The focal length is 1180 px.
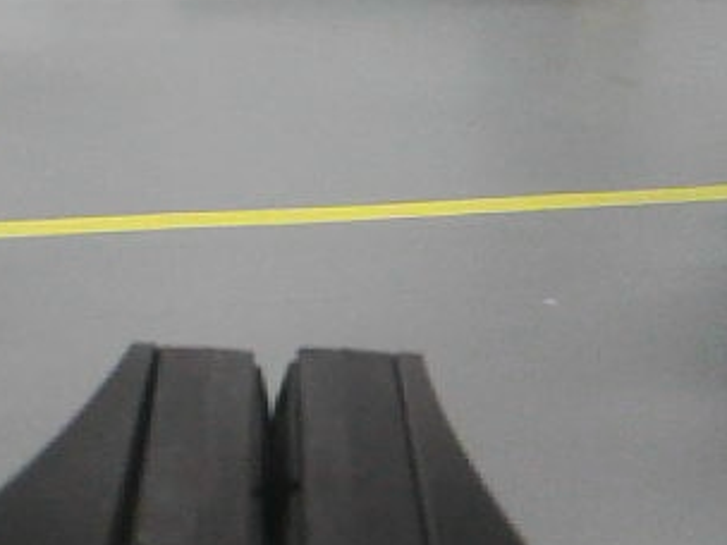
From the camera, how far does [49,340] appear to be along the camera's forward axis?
1673mm

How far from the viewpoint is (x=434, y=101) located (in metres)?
2.63

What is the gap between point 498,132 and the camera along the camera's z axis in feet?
8.23

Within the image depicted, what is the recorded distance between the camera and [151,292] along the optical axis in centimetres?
181.3

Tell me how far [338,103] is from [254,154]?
343 mm

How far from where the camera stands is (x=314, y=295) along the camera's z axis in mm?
1854

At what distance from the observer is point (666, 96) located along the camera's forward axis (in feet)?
9.14

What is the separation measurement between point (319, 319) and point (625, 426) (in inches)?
18.08

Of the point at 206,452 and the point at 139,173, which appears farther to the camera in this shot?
the point at 139,173

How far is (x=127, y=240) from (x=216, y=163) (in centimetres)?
35.2

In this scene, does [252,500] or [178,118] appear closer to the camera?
[252,500]

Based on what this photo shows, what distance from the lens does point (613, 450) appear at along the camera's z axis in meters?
1.59

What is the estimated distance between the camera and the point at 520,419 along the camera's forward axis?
1632 mm

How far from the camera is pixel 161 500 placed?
0.326 feet

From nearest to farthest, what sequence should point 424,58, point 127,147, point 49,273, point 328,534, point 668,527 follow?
point 328,534 → point 668,527 → point 49,273 → point 127,147 → point 424,58

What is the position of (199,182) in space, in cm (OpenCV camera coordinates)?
(-30.2, -16.6, 216.8)

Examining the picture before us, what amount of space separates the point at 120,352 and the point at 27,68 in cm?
117.7

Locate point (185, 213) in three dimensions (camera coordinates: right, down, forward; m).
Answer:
(-0.312, -0.103, 2.056)

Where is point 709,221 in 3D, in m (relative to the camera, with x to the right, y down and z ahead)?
(0.624, -0.098, 2.229)

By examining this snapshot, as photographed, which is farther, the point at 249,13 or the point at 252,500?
the point at 249,13

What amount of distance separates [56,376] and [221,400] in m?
1.54

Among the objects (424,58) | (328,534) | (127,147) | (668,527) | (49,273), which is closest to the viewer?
(328,534)

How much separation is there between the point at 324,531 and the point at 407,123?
8.035 ft
